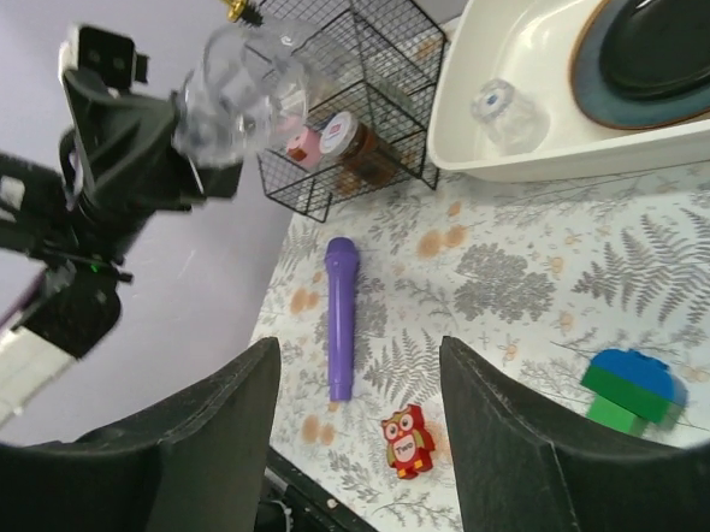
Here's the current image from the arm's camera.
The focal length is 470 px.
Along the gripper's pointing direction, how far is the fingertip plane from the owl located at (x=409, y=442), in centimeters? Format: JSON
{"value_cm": 11.7}
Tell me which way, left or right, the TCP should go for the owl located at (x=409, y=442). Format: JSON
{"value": "right"}
